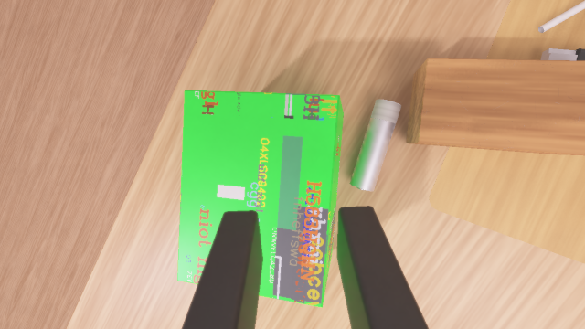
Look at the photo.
the block seen at 499,105 camera depth: 160 mm
range to the battery seen at 375,144: 195 mm
the spot at 324,49 camera range: 216 mm
the box seen at 266,177 depth (from camera): 146 mm
